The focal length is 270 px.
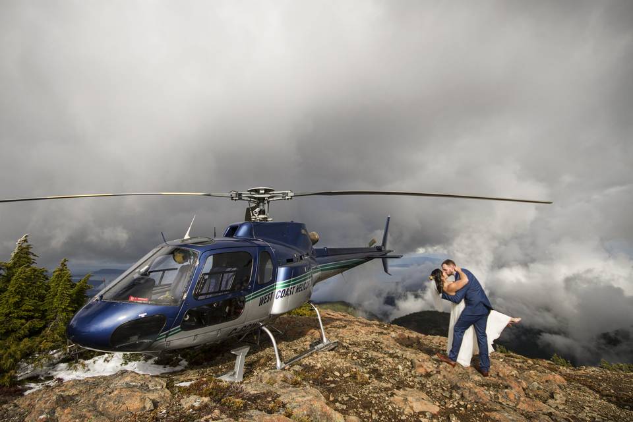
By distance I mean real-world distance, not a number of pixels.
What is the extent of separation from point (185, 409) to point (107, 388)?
6.15 ft

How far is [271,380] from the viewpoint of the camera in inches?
215

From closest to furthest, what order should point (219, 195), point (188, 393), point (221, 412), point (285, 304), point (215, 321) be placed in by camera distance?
1. point (221, 412)
2. point (188, 393)
3. point (215, 321)
4. point (285, 304)
5. point (219, 195)

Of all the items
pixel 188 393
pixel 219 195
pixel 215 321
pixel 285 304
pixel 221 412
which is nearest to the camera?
pixel 221 412

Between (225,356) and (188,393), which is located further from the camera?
(225,356)

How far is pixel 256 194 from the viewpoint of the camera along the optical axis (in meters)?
8.75

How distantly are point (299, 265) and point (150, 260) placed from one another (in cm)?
388

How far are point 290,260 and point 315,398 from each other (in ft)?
12.7

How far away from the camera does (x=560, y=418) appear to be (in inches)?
200

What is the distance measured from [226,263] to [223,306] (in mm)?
958

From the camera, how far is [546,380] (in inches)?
264

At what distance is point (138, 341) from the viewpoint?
500 centimetres

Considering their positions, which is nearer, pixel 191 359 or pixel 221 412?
pixel 221 412

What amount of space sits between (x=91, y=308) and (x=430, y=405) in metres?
6.77

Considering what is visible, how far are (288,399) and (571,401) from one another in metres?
6.19

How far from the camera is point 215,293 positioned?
580cm

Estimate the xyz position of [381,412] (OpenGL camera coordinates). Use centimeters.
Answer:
(119, -369, -486)

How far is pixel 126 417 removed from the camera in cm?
400

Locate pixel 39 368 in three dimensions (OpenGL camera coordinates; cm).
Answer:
(-970, -552, -928)

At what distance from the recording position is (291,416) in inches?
162

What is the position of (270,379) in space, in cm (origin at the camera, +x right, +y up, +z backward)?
(-96, -350, -550)

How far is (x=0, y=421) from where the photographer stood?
13.6 ft

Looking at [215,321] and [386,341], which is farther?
[386,341]
